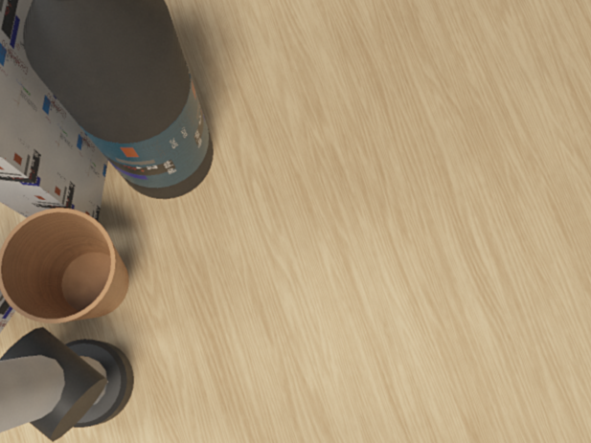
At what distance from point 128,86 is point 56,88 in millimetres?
42

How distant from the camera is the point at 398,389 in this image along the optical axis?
0.606 m

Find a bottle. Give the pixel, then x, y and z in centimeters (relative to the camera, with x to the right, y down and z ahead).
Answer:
(116, 66), at (-10.1, -8.8, 40.1)

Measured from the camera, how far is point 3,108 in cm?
42.4

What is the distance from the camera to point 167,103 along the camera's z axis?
0.463m

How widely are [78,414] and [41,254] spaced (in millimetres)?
145

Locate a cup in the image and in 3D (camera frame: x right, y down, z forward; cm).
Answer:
(61,268), at (-20.1, 4.0, 61.6)

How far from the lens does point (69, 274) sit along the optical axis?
62.3cm

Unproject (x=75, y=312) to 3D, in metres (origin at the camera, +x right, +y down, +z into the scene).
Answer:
(-0.186, 0.077, 0.602)

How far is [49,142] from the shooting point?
50.1 cm

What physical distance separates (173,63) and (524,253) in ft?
1.198

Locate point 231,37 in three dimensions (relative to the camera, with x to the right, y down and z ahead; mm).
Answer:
(-61, -176, 677)

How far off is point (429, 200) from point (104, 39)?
351 millimetres

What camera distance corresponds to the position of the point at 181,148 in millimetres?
543

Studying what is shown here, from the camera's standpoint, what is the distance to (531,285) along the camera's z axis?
0.627 m

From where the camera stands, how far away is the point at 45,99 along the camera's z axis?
48.6 cm
